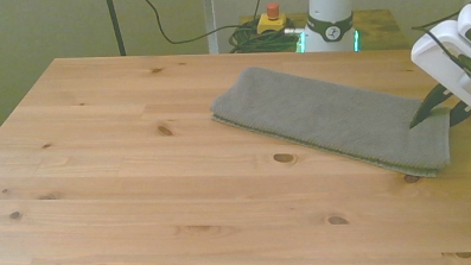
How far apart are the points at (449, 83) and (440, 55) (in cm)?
4.7
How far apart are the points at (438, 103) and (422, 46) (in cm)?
10.1
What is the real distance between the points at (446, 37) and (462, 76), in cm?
6.7
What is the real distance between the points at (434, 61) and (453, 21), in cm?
5.9
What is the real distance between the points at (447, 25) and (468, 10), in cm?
3.2
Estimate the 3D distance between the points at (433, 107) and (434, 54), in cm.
9.4
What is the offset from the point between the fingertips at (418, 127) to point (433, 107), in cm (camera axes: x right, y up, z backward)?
0.9, 3.4, 4.1
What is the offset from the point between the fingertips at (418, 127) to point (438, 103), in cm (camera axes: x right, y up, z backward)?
1.4, 3.9, 4.7
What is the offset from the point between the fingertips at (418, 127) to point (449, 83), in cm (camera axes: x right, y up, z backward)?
1.8, 6.9, 7.8
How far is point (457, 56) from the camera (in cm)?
64.2
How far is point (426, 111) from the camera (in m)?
0.709
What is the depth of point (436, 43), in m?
0.638
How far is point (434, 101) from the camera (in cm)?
69.5
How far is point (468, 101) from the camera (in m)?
0.676
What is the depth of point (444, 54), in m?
0.645
